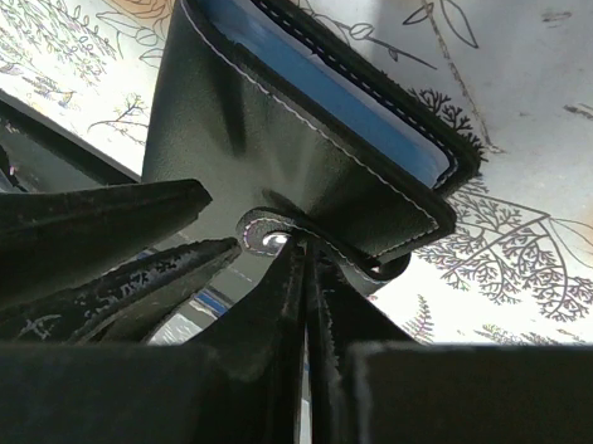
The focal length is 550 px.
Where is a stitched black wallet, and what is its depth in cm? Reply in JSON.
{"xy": [314, 149], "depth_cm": 11.9}
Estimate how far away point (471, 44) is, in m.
0.097
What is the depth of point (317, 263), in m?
0.119
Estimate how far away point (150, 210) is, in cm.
12.3
